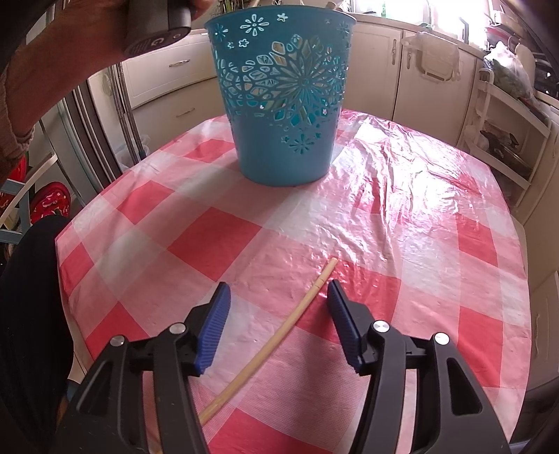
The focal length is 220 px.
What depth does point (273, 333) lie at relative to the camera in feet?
0.36

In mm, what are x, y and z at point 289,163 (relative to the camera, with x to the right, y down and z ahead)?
(8, -61, 181)

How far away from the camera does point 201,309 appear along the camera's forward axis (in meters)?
0.09

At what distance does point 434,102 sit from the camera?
0.67m

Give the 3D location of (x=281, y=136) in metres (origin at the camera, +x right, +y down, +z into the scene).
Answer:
(0.001, -0.077, 0.159)

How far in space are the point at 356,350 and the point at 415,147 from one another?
314mm

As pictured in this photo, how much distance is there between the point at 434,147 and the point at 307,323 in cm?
34.4

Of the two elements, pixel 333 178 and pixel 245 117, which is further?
pixel 333 178

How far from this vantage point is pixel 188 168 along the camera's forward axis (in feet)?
0.77

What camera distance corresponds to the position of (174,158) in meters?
0.25

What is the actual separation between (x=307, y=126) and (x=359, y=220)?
87 mm

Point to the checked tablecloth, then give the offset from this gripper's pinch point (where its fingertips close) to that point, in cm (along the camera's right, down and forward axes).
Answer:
[209,237], offset (-5.5, -3.4, 3.2)

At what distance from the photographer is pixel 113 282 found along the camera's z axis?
130mm

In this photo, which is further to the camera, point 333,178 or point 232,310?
point 333,178

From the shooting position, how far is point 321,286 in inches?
5.15

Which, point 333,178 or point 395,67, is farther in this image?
point 395,67

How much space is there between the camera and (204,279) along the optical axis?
0.443ft

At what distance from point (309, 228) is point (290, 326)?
77 mm
